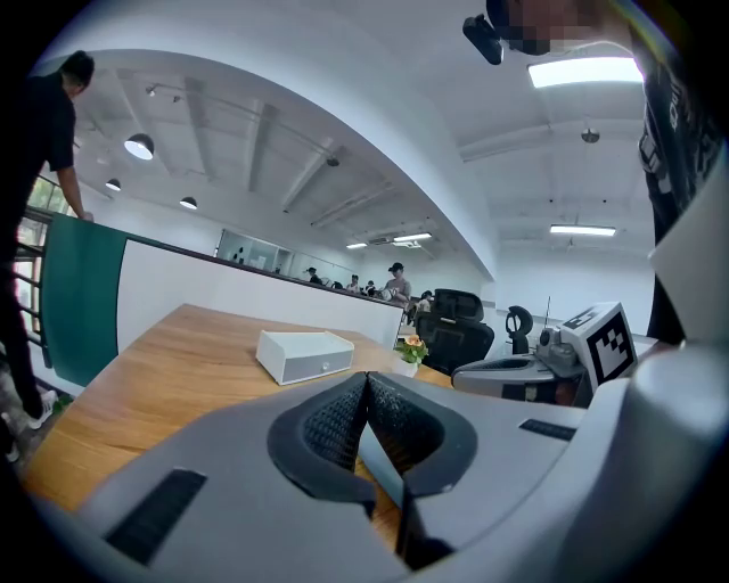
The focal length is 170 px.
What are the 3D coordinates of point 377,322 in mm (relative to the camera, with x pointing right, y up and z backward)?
(92, -240, -1285)

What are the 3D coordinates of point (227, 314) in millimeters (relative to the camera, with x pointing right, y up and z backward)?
(-624, -107, -654)

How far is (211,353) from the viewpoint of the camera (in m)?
0.334

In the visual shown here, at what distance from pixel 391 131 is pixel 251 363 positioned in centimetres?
197.0

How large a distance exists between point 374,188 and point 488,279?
11.260ft

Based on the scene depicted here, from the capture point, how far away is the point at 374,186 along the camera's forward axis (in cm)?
353.0

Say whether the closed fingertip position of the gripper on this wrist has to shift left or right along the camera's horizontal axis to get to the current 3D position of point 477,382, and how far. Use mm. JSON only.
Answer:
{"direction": "right", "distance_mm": 104}

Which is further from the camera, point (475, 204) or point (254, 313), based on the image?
point (475, 204)

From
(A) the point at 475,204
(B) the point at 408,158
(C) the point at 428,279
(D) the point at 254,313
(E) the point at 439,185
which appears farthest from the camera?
(C) the point at 428,279

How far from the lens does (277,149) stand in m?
2.799

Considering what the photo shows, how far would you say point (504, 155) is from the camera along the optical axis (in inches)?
68.25

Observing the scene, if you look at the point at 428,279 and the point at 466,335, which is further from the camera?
the point at 428,279

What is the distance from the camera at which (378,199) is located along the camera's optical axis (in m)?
3.945

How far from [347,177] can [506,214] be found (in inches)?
141.08

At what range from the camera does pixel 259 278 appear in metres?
0.768

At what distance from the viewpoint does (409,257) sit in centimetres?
545.2

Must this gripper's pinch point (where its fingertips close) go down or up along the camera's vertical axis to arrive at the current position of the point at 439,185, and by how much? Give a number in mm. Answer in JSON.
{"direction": "up", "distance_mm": 1329}

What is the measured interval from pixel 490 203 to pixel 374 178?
2487 millimetres

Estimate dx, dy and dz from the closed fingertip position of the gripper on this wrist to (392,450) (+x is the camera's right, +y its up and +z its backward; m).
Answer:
(0.007, -0.038, 0.033)

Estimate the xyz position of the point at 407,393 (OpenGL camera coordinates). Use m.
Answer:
(0.021, -0.052, -0.079)

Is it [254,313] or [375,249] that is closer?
[254,313]

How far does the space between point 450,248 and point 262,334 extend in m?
5.192

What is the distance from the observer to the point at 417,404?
6.8 centimetres

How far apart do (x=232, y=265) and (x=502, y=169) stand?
11.865 feet

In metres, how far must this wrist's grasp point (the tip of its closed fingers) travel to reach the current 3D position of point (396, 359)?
0.496

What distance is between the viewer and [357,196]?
4.035m

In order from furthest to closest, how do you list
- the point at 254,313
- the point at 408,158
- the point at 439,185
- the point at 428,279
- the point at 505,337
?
the point at 428,279 → the point at 505,337 → the point at 439,185 → the point at 408,158 → the point at 254,313
